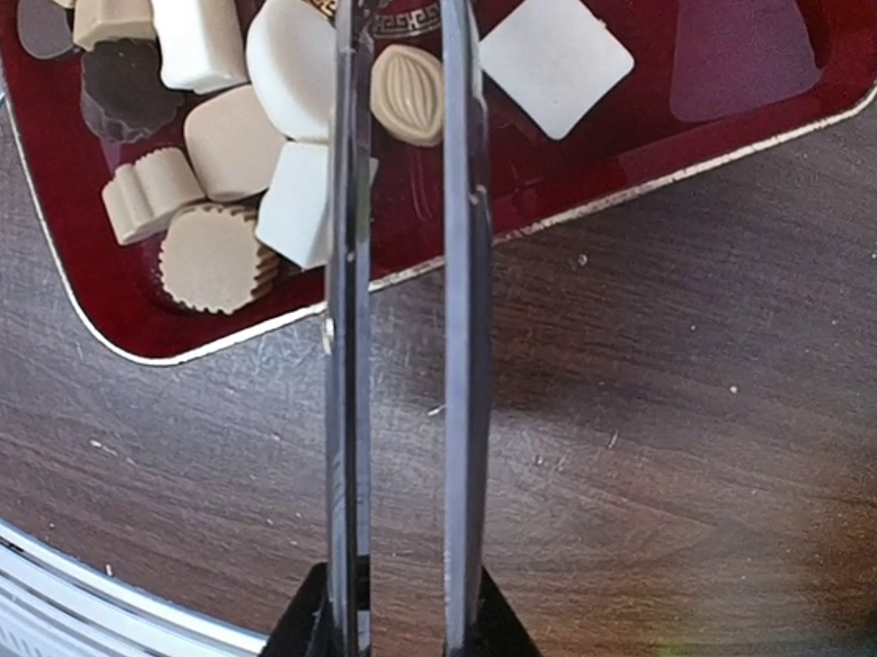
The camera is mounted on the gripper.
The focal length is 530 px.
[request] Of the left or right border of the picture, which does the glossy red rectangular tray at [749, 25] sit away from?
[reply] left
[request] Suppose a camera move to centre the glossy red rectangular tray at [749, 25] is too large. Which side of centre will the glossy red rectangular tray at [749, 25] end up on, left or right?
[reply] left
